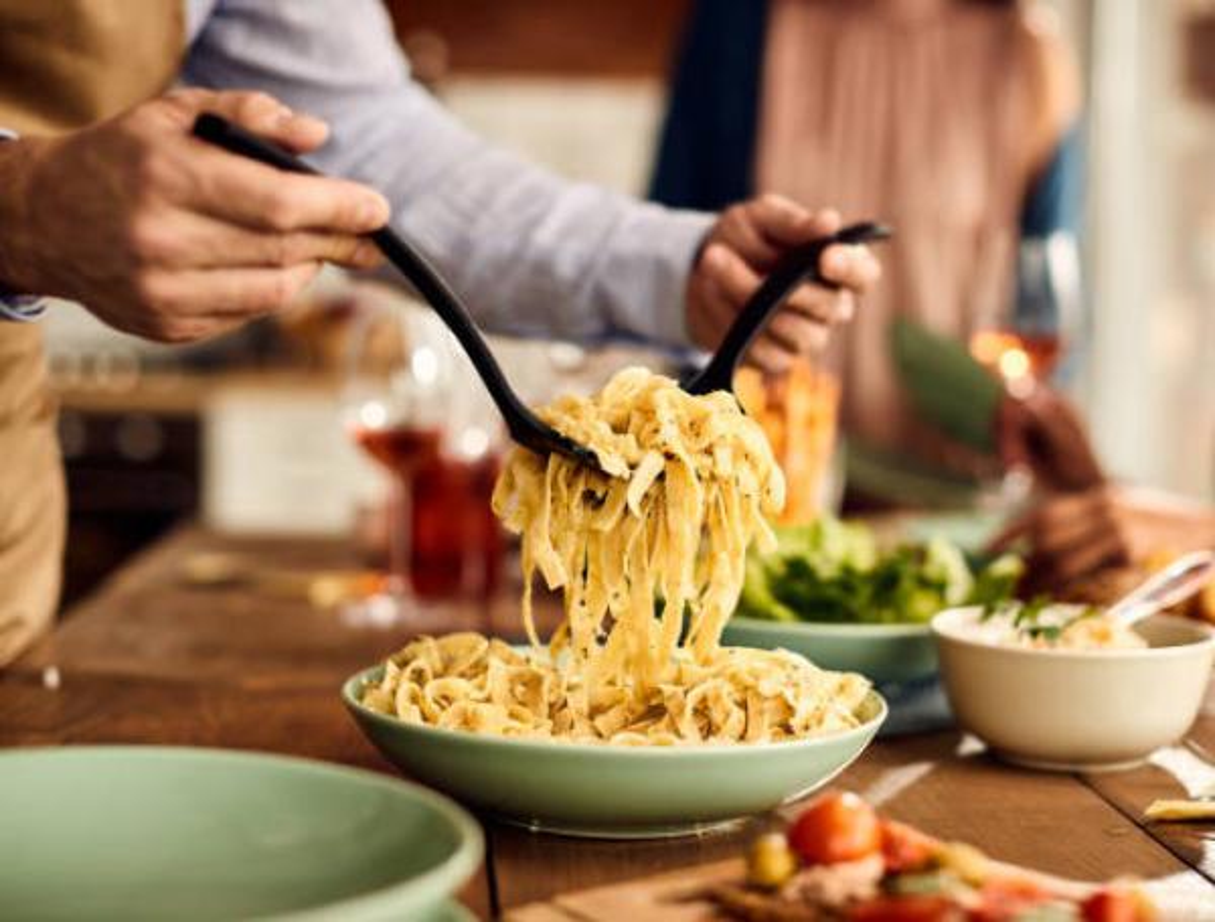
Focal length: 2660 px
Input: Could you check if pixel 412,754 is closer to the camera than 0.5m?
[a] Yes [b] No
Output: b
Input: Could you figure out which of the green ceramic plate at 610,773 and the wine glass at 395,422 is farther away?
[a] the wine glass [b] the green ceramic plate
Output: a
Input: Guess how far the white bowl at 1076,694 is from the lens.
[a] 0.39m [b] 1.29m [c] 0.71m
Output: b
